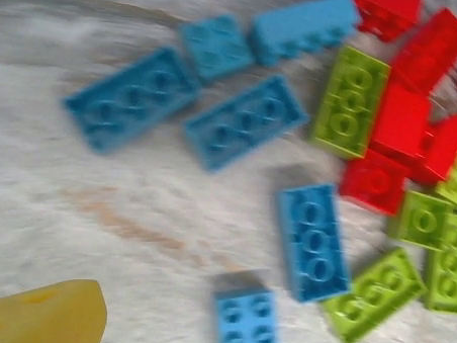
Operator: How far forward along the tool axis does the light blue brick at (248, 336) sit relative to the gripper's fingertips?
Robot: around 7.9 cm
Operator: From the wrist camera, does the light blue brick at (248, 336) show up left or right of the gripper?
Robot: left
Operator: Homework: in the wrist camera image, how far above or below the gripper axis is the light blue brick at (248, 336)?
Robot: 10.8 cm down
